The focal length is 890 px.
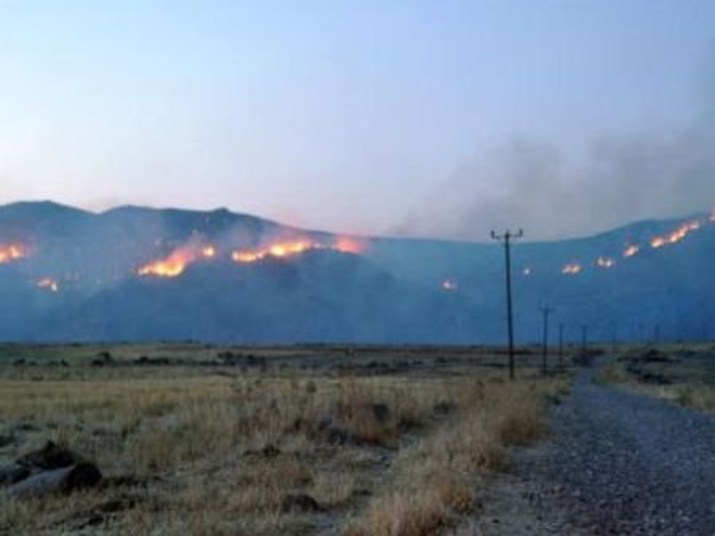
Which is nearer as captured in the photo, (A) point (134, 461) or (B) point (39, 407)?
(A) point (134, 461)

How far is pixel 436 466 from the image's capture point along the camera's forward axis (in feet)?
49.5

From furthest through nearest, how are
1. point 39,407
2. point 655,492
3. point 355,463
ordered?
point 39,407 > point 355,463 > point 655,492

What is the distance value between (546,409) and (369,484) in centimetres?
2057

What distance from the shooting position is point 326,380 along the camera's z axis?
56978 mm

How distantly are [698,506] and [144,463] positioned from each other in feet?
32.3

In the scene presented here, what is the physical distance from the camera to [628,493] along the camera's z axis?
13.7 meters

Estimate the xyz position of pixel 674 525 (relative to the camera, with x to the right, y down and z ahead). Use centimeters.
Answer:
(384, 313, 1110)

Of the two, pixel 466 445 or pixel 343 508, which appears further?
pixel 466 445

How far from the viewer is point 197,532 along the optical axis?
10.3 m

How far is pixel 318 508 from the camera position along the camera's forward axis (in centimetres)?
1249

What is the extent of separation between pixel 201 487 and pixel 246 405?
1202 cm

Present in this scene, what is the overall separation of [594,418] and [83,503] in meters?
22.1

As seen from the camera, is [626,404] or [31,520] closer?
[31,520]

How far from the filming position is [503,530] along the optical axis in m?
10.8

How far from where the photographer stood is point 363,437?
2029 cm

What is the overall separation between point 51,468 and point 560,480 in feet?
29.6

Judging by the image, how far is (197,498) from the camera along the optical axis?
12717 mm

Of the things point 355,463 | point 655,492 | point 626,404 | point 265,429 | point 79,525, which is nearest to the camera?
point 79,525

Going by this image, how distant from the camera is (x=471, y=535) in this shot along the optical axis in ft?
33.0

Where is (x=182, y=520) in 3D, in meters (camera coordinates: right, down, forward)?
(-2.20, 3.19, 11.16)

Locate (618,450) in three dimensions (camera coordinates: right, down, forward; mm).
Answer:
(5777, 4059, 20223)

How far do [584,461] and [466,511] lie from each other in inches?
276
